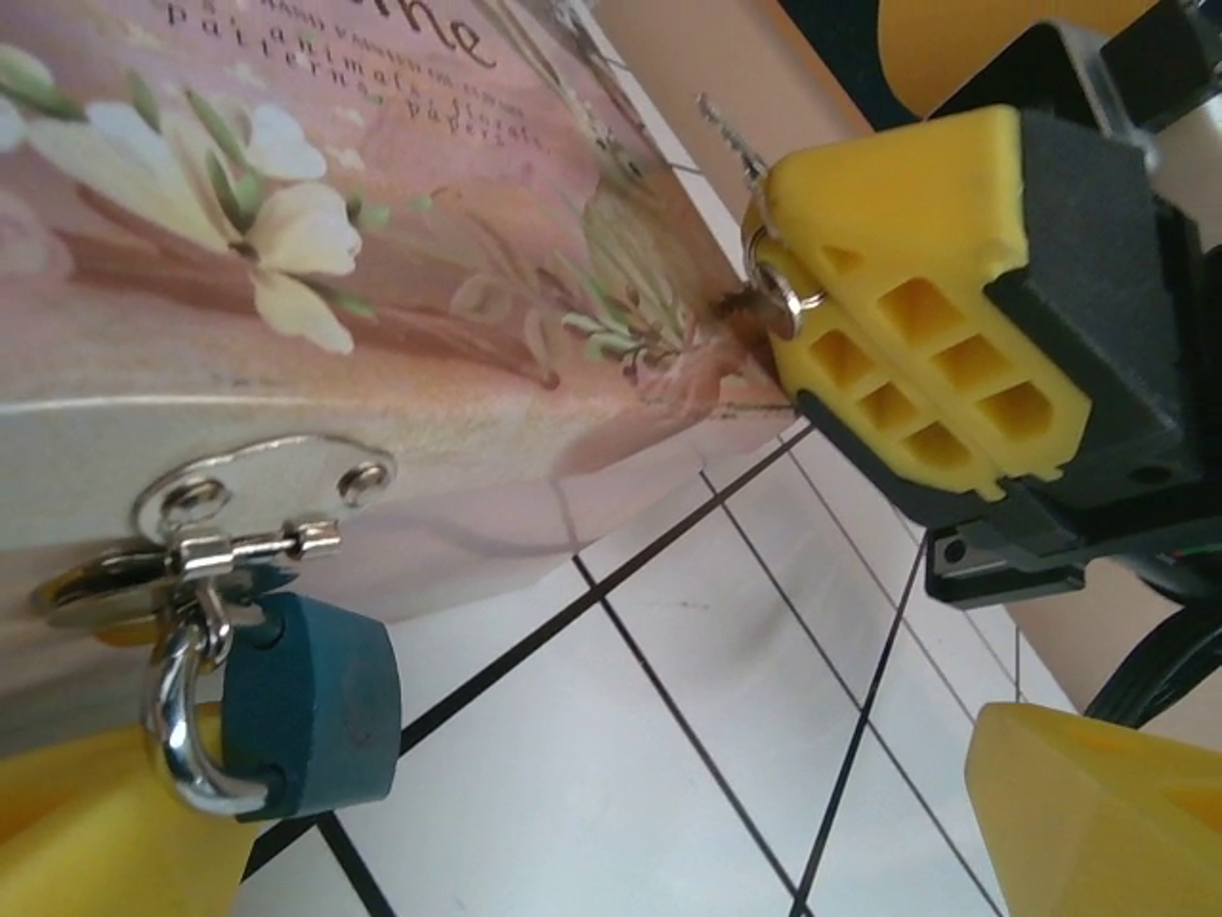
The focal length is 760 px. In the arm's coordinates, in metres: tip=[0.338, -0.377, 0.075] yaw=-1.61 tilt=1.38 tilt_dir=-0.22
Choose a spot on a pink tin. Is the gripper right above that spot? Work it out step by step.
Pink tin: pixel (382, 249)
Going straight down, the gripper lands at: (347, 876)
Offset right in the image ≈ -0.054 m, ignoring height (the point only appears right of the landing spot because of the viewpoint)
Offset up in the image ≈ 0.025 m
Image right, in the arm's axes = (cos(yaw), sin(yaw)) = (cos(-1.61), sin(-1.61)) = (-0.039, -0.999)
Image up, in the arm's axes = (-sin(yaw), cos(yaw)) = (0.999, -0.039)
Move = offset right × image right + offset up × image up = -0.054 × (-0.039, -0.999) + 0.025 × (0.999, -0.039) = (0.027, 0.053) m
New position = tip + move = (0.338, -0.377) + (0.027, 0.053) = (0.365, -0.324) m
Distance to move = √(0.027² + 0.053²) = 0.059 m
Lined up (within 0.02 m)? 0.059 ≥ 0.02, so no
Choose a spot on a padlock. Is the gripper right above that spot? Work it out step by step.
Padlock: pixel (306, 707)
Going straight down, the gripper lands at: (347, 876)
Offset right in the image ≈ -0.034 m
Offset up in the image ≈ -0.005 m, ignoring height (the point only appears above the landing spot because of the viewpoint)
Image right, in the arm's axes = (cos(yaw), sin(yaw)) = (cos(-1.61), sin(-1.61)) = (-0.039, -0.999)
Image up, in the arm's axes = (-sin(yaw), cos(yaw)) = (0.999, -0.039)
Move = offset right × image right + offset up × image up = -0.034 × (-0.039, -0.999) + (-0.005) × (0.999, -0.039) = (-0.004, 0.034) m
New position = tip + move = (0.338, -0.377) + (-0.004, 0.034) = (0.334, -0.343) m
Distance to move = √((-0.004)² + 0.034²) = 0.034 m
Lined up (within 0.02 m)? 0.034 ≥ 0.02, so no
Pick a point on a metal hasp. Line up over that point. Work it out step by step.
Metal hasp: pixel (249, 478)
Going straight down, the gripper lands at: (347, 876)
Offset right in the image ≈ -0.053 m
Offset up in the image ≈ -0.002 m
Image right, in the arm's axes = (cos(yaw), sin(yaw)) = (cos(-1.61), sin(-1.61)) = (-0.039, -0.999)
Image up, in the arm's axes = (-sin(yaw), cos(yaw)) = (0.999, -0.039)
Move = offset right × image right + offset up × image up = -0.053 × (-0.039, -0.999) + (-0.002) × (0.999, -0.039) = (0.000, 0.053) m
New position = tip + move = (0.338, -0.377) + (0.000, 0.053) = (0.338, -0.324) m
Distance to move = √(0.000² + 0.053²) = 0.053 m
Lined up before the move (within 0.02 m)? 0.053 ≥ 0.02, so no
